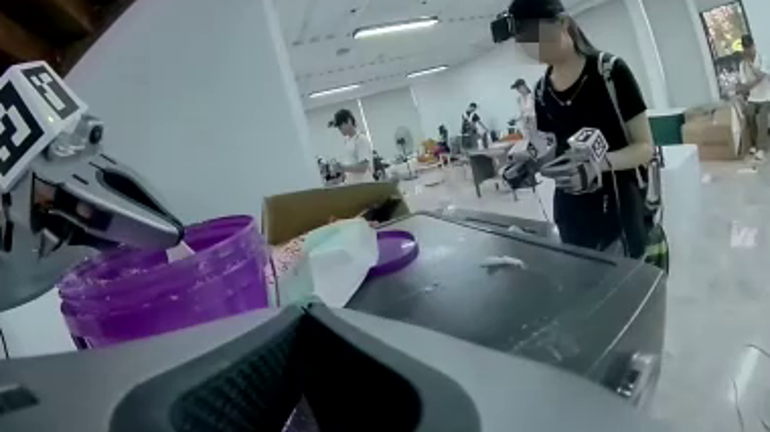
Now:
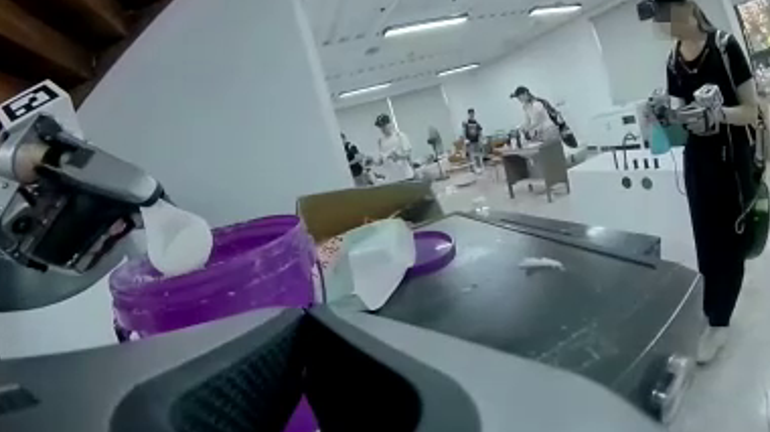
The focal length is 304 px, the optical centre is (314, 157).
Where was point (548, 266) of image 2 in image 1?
[509, 264]
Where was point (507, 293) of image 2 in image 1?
[469, 291]
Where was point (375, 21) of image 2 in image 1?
[346, 22]
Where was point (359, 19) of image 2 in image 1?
[330, 20]
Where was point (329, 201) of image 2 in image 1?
[295, 201]
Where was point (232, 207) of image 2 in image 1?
[199, 208]
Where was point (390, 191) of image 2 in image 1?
[356, 191]
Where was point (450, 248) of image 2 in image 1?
[414, 247]
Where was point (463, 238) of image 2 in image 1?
[426, 237]
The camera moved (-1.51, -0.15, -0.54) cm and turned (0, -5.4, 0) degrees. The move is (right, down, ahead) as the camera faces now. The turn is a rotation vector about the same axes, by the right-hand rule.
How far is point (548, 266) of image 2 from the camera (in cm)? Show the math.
Match in image 1: (509, 264)
Lens distortion: too large to triangulate
Estimated depth ≈ 32.1 cm
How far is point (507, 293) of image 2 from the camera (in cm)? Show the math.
Match in image 1: (469, 291)
Lens distortion: too large to triangulate
Estimated depth ≈ 30.7 cm
